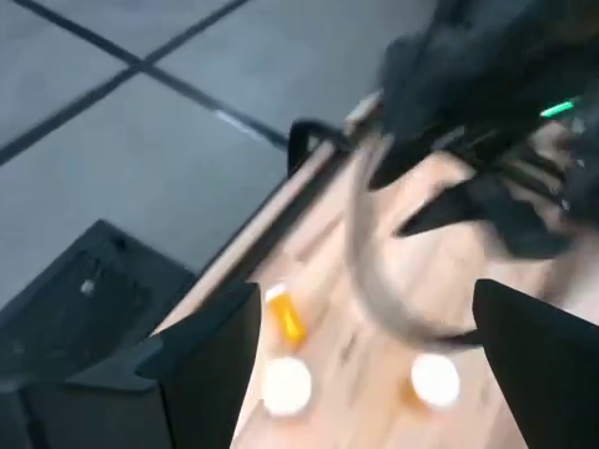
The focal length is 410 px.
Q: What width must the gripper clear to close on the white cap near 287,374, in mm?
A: 44 mm
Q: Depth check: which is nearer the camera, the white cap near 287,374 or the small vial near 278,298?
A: The white cap
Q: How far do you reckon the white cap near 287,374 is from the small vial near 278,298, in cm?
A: 11.8 cm
